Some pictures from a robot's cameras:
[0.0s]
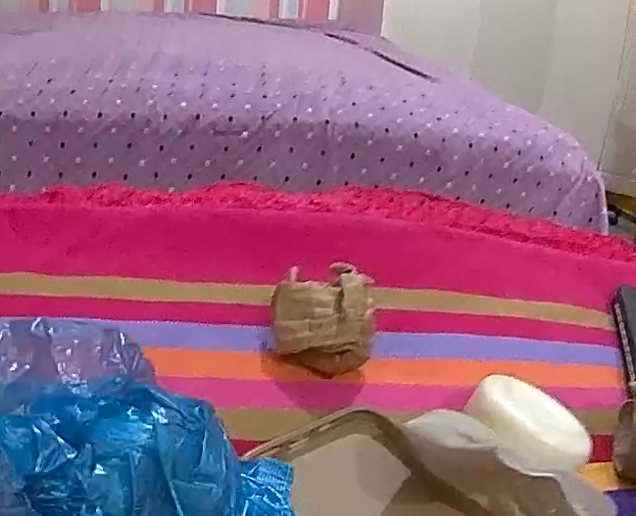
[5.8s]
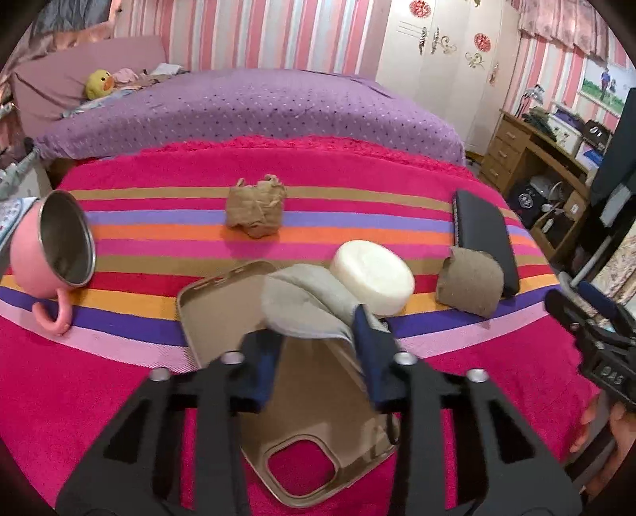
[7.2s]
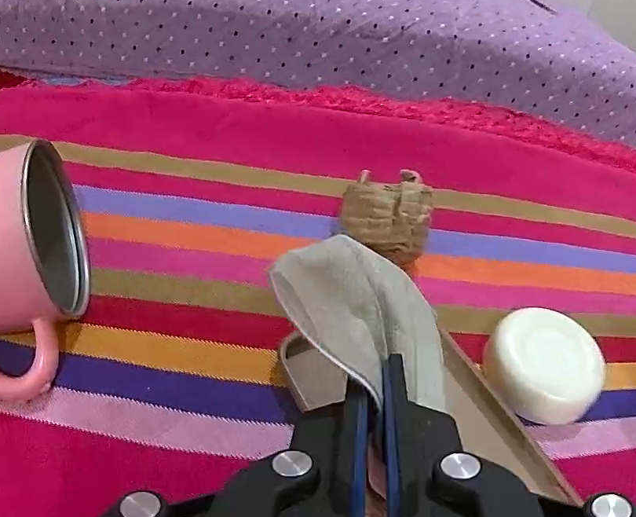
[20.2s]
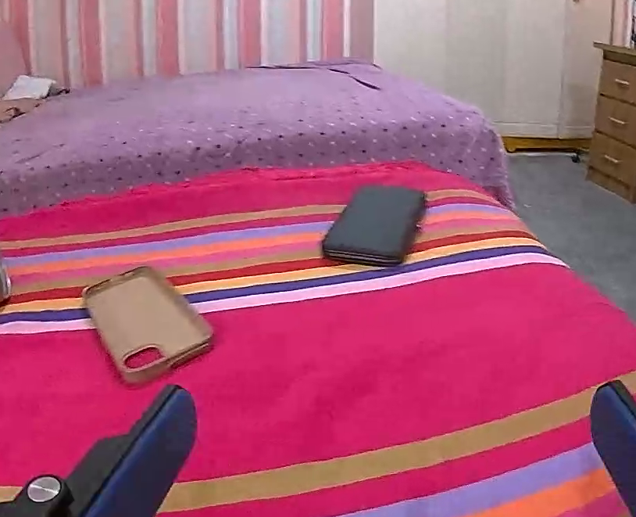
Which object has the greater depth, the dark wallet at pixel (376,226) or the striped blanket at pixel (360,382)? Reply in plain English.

Of the dark wallet at pixel (376,226) and the striped blanket at pixel (360,382), the camera is farther from the dark wallet.

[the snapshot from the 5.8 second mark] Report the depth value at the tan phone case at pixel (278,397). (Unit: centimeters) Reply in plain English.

The tan phone case at pixel (278,397) is at a depth of 11.2 centimeters.

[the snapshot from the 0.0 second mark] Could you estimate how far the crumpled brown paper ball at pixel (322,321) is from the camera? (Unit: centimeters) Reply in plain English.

The crumpled brown paper ball at pixel (322,321) is at a depth of 25.5 centimeters.

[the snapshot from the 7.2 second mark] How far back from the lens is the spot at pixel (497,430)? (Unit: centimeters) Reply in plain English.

In camera coordinates, the spot at pixel (497,430) has a depth of 18.0 centimeters.

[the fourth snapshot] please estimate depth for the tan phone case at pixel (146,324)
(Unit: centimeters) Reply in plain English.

Looking through the camera, the tan phone case at pixel (146,324) is about 36.1 centimeters away.

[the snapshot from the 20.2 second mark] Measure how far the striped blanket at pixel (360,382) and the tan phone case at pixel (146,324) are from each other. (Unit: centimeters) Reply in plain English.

The striped blanket at pixel (360,382) and the tan phone case at pixel (146,324) sit about 17.6 centimeters from each other.

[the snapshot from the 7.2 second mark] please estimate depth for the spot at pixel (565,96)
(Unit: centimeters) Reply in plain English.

The distance from the camera to the spot at pixel (565,96) comes out to 84.0 centimeters.

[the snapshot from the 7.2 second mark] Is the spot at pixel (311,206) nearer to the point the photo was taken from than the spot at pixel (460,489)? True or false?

False.

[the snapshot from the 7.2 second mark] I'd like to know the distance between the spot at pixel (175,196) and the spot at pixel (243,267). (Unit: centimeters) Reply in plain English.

The 3D distance between the spot at pixel (175,196) and the spot at pixel (243,267) comes to 6.3 centimeters.

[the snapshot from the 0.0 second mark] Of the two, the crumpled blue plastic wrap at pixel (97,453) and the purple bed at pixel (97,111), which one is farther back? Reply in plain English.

When the crumpled blue plastic wrap at pixel (97,453) and the purple bed at pixel (97,111) are compared by camera distance, the farther is the purple bed.

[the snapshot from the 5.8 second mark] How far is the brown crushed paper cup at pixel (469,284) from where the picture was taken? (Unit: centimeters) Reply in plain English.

The camera is separated from the brown crushed paper cup at pixel (469,284) by 15.6 centimeters.

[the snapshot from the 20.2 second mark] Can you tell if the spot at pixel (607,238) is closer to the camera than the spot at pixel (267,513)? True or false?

False.

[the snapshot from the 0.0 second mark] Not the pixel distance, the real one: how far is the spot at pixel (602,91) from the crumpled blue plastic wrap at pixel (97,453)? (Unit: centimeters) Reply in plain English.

The distance separating the spot at pixel (602,91) and the crumpled blue plastic wrap at pixel (97,453) is roughly 291.6 centimeters.

